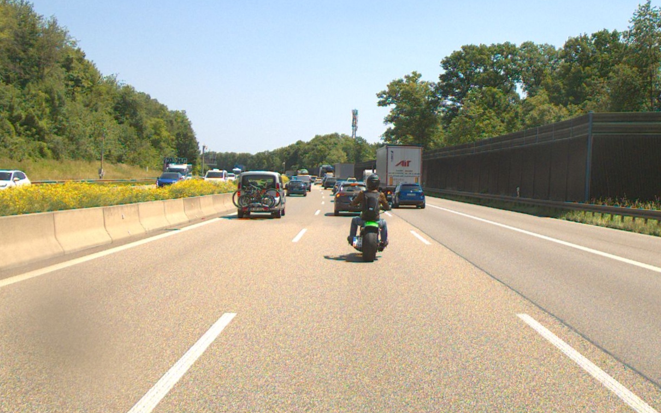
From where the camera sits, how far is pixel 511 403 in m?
6.18

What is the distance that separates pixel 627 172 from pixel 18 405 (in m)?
38.3

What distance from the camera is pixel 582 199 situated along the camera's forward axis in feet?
141

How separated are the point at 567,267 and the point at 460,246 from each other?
212 inches

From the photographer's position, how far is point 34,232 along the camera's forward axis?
1659 cm

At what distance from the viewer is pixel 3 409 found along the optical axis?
604 centimetres

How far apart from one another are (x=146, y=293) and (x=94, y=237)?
861 centimetres

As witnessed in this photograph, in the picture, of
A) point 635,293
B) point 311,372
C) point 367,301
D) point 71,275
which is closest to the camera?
point 311,372

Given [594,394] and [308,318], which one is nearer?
[594,394]

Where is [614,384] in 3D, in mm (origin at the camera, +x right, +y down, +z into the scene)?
(2196, 1310, 6736)

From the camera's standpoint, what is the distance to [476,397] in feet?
20.6

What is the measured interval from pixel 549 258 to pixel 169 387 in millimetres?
12685

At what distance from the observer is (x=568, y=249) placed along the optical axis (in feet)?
66.6

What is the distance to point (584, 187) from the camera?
140 feet

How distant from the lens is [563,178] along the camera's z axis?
4717 centimetres

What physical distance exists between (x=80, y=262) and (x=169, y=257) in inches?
74.0

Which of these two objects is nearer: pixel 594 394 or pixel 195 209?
pixel 594 394

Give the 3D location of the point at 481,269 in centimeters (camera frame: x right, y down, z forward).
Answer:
(269, 108, 1569)

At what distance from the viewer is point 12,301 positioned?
11198mm

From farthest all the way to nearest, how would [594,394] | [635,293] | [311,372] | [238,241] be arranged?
[238,241]
[635,293]
[311,372]
[594,394]

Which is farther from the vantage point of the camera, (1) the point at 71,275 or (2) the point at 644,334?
(1) the point at 71,275

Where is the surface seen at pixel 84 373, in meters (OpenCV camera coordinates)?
(-1.92, 1.25, 7.10)

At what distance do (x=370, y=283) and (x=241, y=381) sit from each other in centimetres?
667
